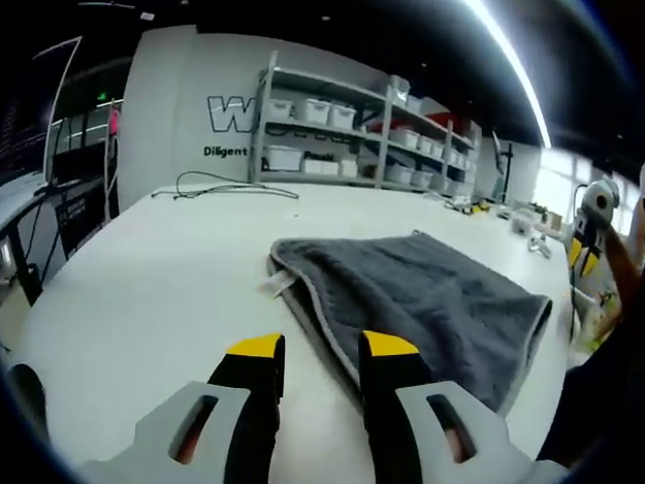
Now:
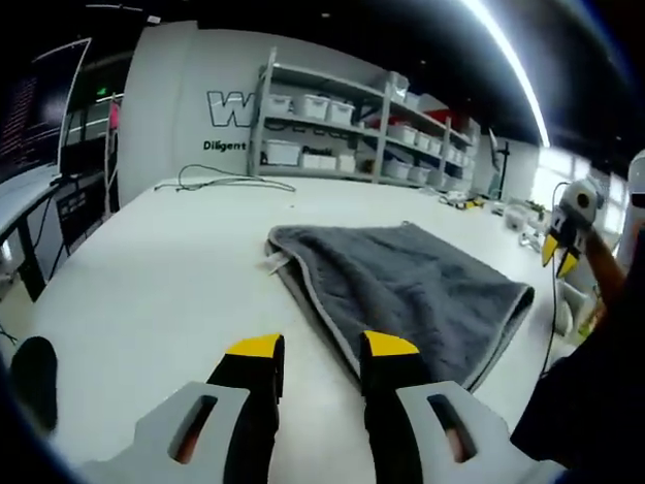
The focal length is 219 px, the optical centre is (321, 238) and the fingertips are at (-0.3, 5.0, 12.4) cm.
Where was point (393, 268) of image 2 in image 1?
[409, 287]
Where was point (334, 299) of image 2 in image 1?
[348, 329]
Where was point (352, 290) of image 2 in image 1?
[368, 317]
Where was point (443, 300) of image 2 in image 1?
[467, 324]
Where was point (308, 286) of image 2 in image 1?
[317, 313]
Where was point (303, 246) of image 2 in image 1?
[310, 262]
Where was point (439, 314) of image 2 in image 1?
[466, 342]
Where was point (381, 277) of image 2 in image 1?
[398, 298]
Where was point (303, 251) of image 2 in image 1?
[310, 269]
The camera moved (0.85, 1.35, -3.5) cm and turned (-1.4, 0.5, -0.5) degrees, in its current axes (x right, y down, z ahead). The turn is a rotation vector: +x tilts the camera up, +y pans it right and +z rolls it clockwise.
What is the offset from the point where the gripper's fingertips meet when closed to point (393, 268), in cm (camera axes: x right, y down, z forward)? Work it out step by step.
Same point in image 1: (409, 287)
Lens distortion: too large to triangulate
Depth by eye ≈ 28.2 cm
Right of the camera ≈ 9.7 cm
Down from the camera ≈ 4.0 cm
From the fingertips = (right, down, depth) - fingertips = (9.7, 4.0, 28.2) - (-0.3, 5.0, 12.4) = (10.0, -1.0, 15.8) cm
Between the fingers? no
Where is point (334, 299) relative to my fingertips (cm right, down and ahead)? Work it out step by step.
Same point in image 1: (348, 329)
Lens distortion: too large to triangulate
Depth by eye ≈ 20.7 cm
Right of the camera ≈ 1.3 cm
Down from the camera ≈ 5.9 cm
From the fingertips = (right, down, depth) - fingertips = (1.3, 5.9, 20.7) - (-0.3, 5.0, 12.4) = (1.6, 0.9, 8.3) cm
Between the fingers? no
